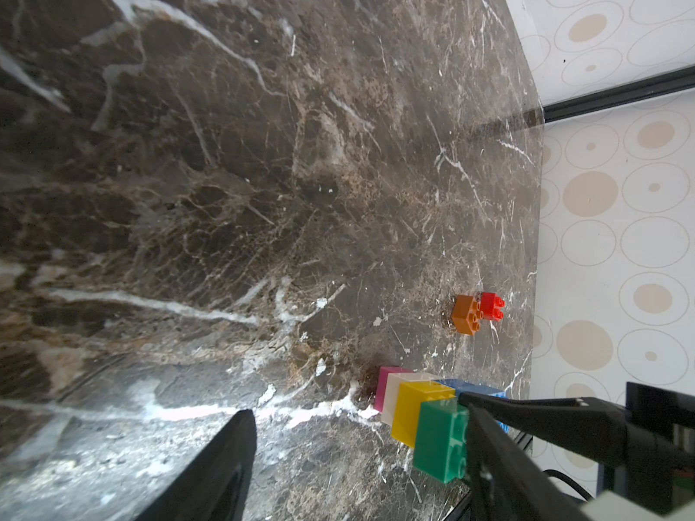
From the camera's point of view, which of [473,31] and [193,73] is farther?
[473,31]

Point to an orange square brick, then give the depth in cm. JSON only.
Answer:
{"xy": [465, 315], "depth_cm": 32.6}

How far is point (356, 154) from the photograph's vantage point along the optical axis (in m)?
0.214

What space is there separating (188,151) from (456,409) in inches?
7.15

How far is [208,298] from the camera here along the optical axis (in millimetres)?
141

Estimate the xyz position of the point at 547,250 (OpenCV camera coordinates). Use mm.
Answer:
(509, -24, 716)

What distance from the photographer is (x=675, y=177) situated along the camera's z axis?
0.577 m

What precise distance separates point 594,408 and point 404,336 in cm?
14.8

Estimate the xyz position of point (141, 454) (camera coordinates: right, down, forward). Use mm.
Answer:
(-84, 75, 124)

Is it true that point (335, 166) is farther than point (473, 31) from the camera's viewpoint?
No

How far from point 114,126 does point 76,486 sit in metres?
0.125

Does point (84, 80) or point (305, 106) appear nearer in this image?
point (84, 80)

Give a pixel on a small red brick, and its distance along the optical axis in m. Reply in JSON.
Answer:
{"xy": [491, 306], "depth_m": 0.393}

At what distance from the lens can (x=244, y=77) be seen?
0.152 metres

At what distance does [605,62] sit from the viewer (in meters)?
0.596

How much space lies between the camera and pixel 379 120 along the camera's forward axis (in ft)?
0.762

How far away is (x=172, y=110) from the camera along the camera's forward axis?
129 mm

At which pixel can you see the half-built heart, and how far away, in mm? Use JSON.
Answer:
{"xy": [407, 408], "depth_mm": 178}

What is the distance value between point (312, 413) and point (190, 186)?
0.471ft

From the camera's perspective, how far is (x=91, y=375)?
0.112m
